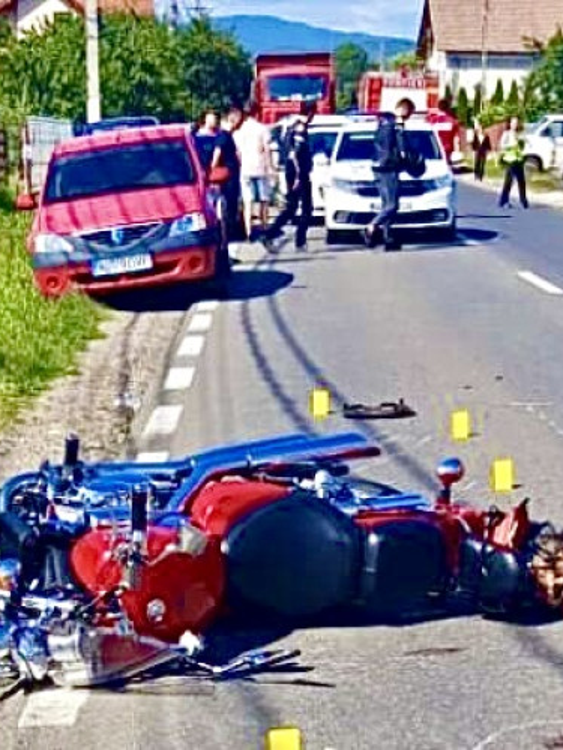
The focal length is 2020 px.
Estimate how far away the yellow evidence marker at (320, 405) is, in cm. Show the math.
Edges: (320, 387), (320, 419)
True size parallel to the image plane ≈ 18.7 cm
Size in pixels = 419 − 387 = 32 px
Depth = focal length × true size / size in pixels = 2020 × 18.7 / 32 = 1180.4 cm
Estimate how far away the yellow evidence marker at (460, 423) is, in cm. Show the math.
Edges: (460, 409), (461, 441)
True size parallel to the image plane ≈ 17.6 cm
Size in pixels = √((461 − 460)² + (441 − 409)²) = 32 px
Depth = focal length × true size / size in pixels = 2020 × 17.6 / 32 = 1111.0 cm
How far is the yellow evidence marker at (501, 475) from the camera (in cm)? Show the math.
Edges: (502, 458), (502, 492)
True size parallel to the image plane ≈ 15.4 cm
Size in pixels = 492 − 458 = 34 px
Depth = focal length × true size / size in pixels = 2020 × 15.4 / 34 = 914.9 cm
